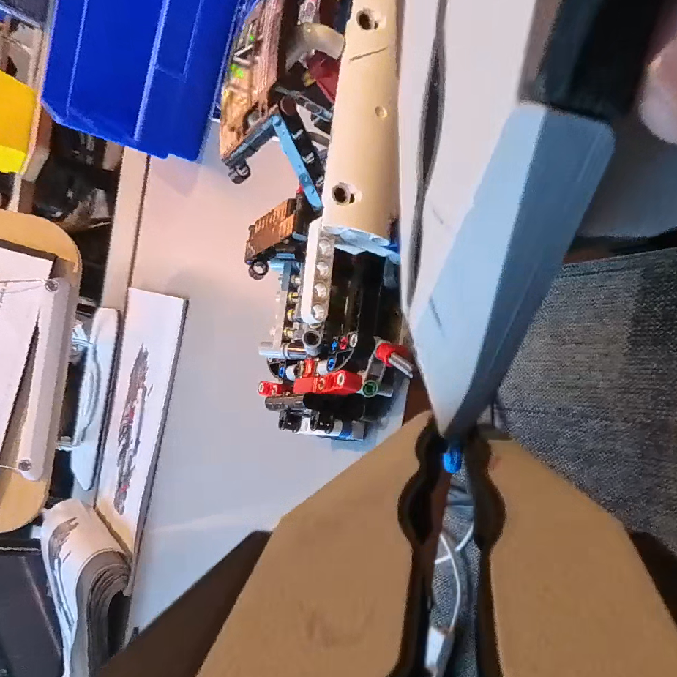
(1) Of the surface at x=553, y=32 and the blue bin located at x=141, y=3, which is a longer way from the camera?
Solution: The blue bin located at x=141, y=3.
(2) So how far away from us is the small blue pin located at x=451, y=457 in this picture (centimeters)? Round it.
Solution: 13 centimeters or so.
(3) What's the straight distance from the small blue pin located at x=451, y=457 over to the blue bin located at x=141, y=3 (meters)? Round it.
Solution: The distance is about 0.81 meters.
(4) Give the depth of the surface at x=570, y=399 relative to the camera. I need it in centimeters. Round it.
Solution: 98 centimeters, roughly.
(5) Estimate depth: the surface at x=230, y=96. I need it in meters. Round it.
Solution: Looks like 0.28 meters.
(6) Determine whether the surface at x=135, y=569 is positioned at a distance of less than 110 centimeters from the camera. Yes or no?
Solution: yes
